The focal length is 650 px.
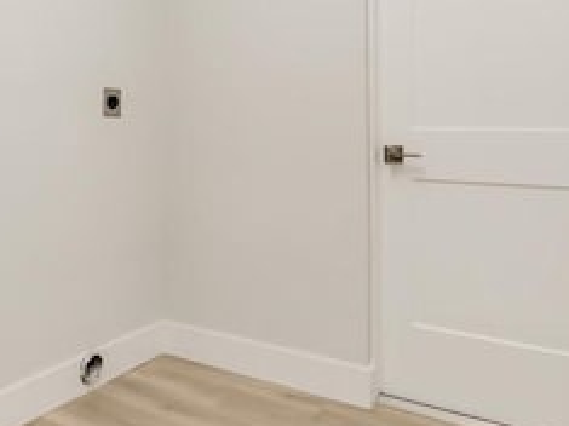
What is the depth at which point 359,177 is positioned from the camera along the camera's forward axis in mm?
2583

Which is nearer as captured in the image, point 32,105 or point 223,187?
point 32,105

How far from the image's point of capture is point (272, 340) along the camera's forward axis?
281 centimetres

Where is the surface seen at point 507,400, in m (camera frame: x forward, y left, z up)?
(2.55, -0.70, -0.61)

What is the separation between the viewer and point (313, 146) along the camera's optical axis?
8.66ft

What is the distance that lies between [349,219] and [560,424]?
2.96ft

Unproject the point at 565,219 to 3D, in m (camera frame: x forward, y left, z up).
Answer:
(2.41, -0.85, 0.00)

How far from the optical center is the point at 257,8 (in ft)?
8.75

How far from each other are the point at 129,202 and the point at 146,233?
0.63 ft

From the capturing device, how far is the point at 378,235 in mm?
2658

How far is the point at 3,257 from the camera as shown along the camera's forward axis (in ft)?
6.90

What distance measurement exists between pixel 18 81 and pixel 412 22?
1.45m

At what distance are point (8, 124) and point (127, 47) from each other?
76 cm

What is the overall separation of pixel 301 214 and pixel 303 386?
672 mm

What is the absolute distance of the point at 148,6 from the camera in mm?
2768

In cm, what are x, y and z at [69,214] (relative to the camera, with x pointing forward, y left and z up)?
(240, 83, -1)

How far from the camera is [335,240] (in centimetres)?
265

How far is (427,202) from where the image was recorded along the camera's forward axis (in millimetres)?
2592

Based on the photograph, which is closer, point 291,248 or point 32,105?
point 32,105

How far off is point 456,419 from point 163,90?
5.61ft
